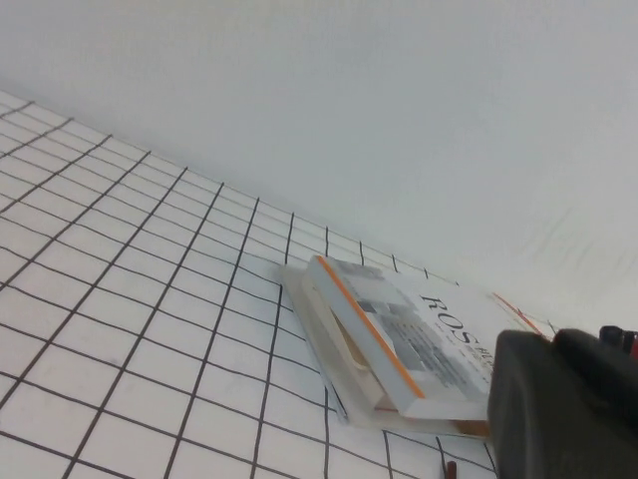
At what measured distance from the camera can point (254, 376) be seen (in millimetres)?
443

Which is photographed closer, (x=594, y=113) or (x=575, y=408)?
(x=575, y=408)

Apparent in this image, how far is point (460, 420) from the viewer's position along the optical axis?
50.1 cm

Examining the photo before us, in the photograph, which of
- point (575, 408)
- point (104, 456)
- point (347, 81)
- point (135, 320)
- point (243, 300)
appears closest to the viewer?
point (575, 408)

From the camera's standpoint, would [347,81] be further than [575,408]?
Yes

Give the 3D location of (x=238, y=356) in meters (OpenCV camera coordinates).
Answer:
(-0.056, 0.082, 0.456)

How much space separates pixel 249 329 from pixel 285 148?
30.5 centimetres

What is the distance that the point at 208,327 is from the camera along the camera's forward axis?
1.550 ft

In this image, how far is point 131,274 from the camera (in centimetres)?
49.1

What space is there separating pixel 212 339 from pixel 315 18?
1.262 ft

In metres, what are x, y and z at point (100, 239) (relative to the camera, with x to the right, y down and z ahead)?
(-0.181, -0.007, 0.517)

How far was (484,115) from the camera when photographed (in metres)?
0.716

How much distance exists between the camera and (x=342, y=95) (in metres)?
0.701

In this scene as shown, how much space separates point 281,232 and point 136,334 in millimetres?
300

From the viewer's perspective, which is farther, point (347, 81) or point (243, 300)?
point (347, 81)

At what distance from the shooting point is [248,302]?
0.530m

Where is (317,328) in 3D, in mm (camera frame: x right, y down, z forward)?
(4, 71, 529)

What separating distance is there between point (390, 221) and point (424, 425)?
35.4 centimetres

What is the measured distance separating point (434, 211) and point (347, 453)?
0.431 meters

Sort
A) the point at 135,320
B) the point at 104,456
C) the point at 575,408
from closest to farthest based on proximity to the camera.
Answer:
the point at 575,408
the point at 104,456
the point at 135,320

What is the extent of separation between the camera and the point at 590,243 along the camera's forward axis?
31.49 inches

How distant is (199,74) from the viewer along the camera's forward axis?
27.15 inches

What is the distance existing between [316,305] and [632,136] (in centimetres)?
46.0
